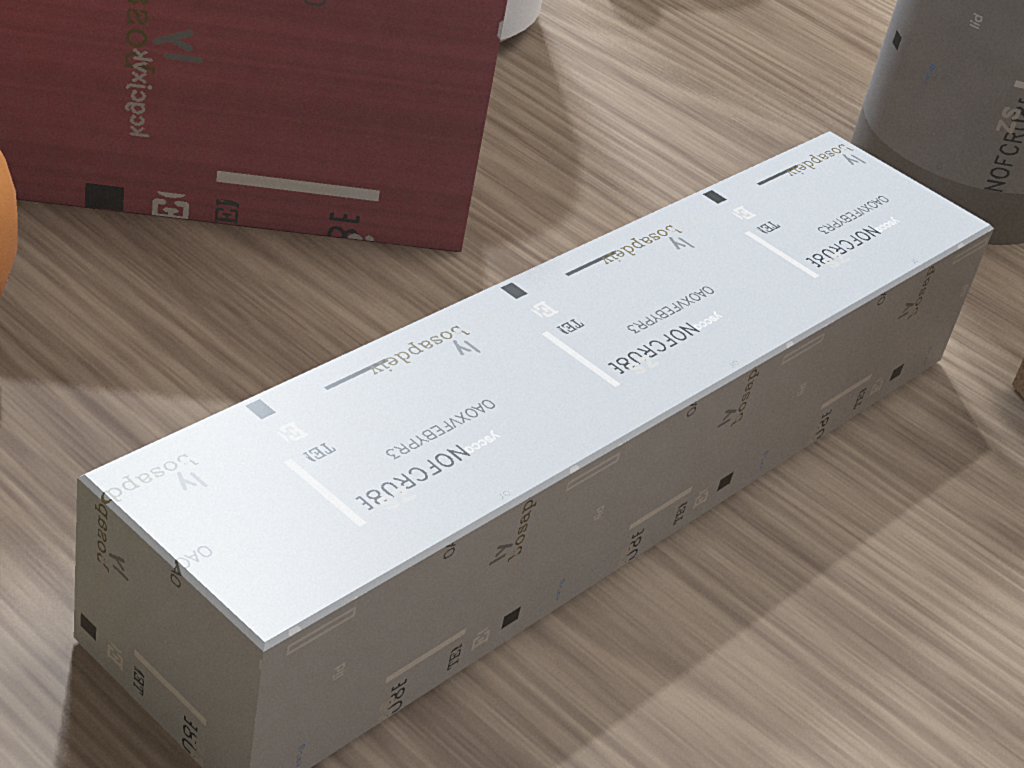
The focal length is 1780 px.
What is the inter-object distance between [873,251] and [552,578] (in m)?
0.101

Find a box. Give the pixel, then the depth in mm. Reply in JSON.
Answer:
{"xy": [504, 453], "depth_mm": 284}

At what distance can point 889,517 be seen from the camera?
1.131ft

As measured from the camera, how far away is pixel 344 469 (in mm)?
274

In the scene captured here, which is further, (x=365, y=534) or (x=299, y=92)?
(x=299, y=92)

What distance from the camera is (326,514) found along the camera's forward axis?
266mm

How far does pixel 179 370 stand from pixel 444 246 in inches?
2.86

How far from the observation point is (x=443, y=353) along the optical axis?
0.301m

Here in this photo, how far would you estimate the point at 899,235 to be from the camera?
0.357m

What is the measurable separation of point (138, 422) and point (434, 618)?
83 millimetres

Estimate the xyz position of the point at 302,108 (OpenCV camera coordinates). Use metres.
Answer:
(-0.043, -0.057, 0.366)

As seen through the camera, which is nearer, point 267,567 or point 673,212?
point 267,567

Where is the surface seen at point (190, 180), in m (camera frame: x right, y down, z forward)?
(-0.068, -0.043, 0.376)

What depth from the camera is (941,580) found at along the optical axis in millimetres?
333

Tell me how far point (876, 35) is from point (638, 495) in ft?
0.825

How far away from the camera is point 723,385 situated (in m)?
0.309

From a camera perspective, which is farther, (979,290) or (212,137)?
(979,290)

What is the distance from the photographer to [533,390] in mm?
298
